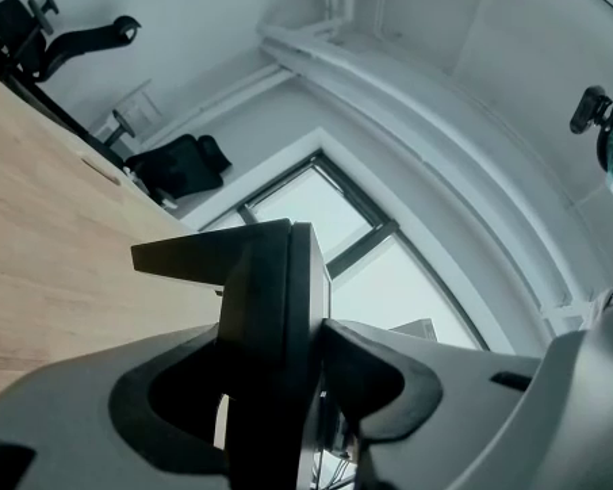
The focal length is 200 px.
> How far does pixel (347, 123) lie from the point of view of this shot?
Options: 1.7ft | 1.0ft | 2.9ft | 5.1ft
5.1ft
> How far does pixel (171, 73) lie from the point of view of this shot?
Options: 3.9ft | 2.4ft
3.9ft
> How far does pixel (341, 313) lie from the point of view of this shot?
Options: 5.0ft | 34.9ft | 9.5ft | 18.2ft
5.0ft
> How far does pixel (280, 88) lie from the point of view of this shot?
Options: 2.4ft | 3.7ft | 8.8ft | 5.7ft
5.7ft
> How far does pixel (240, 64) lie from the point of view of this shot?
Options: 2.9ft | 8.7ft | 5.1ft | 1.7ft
5.1ft
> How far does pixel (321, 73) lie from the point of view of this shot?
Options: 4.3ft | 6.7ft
4.3ft
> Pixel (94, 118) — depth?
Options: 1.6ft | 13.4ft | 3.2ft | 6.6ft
3.2ft
